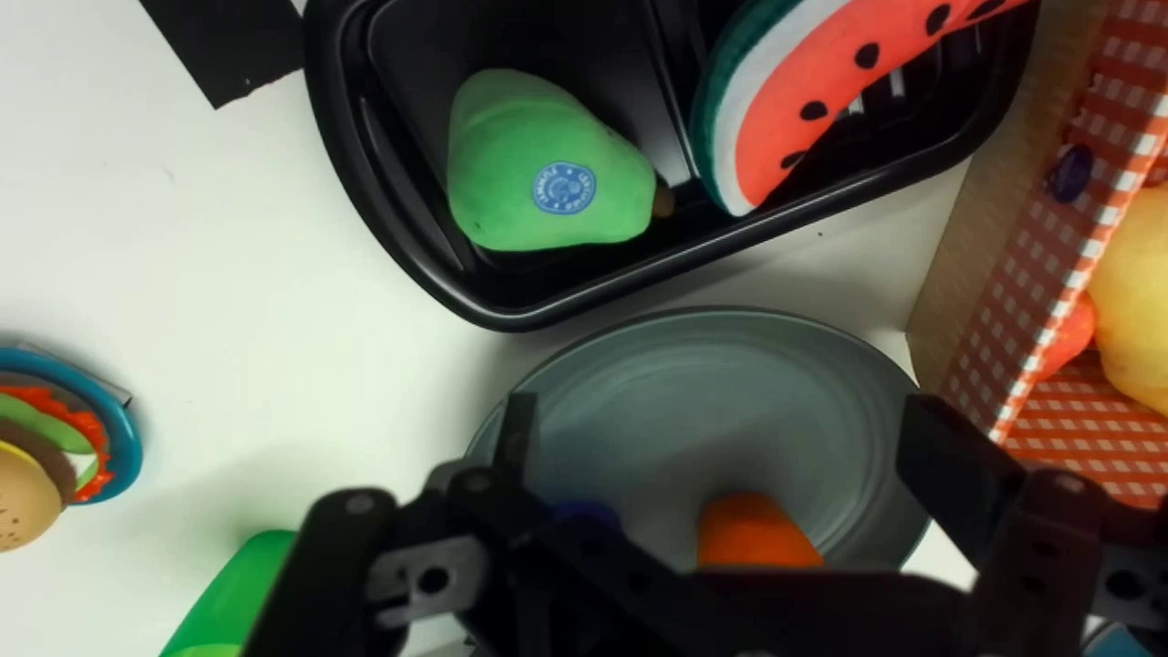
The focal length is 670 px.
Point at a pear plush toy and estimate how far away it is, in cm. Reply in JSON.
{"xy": [549, 181], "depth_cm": 21.9}
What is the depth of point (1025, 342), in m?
0.23
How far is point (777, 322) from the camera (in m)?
0.29
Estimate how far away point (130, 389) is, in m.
0.34
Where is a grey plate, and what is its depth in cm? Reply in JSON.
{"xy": [719, 400], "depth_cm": 34.9}
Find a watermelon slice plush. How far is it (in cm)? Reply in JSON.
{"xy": [805, 51], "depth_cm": 21.3}
